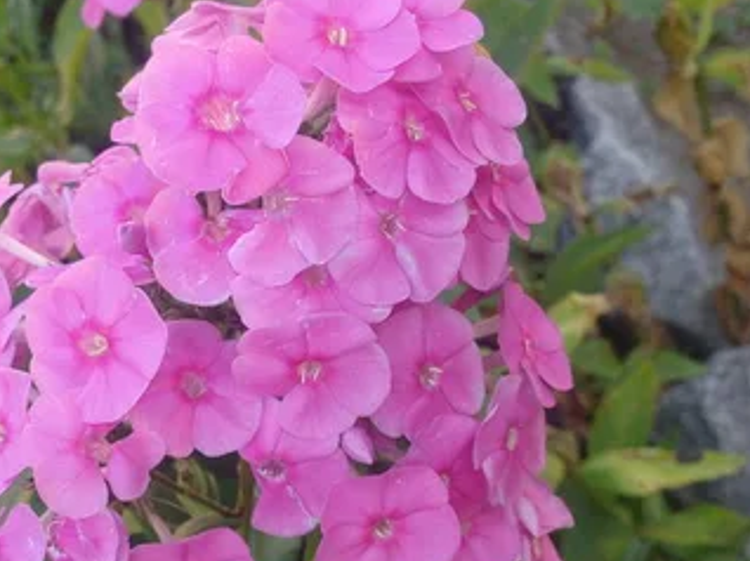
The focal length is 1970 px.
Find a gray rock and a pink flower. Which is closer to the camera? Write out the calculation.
Gray rock: pixel (652, 201), depth ≈ 72.5 cm
Pink flower: pixel (218, 114), depth ≈ 35.1 cm
Depths: 35.1 < 72.5
Closer: pink flower
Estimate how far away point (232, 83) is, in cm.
35.3
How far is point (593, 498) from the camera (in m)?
0.586
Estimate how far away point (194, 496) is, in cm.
38.5
